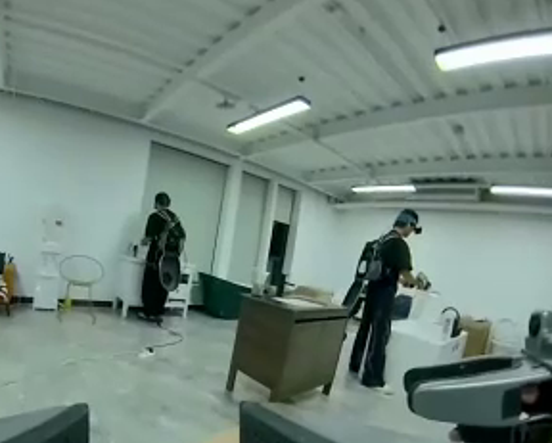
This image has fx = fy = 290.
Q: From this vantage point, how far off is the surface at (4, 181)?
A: 8.0ft
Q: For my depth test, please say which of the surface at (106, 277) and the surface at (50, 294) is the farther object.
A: the surface at (106, 277)
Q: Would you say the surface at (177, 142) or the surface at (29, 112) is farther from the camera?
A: the surface at (177, 142)
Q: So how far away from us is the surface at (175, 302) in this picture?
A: 12.3ft
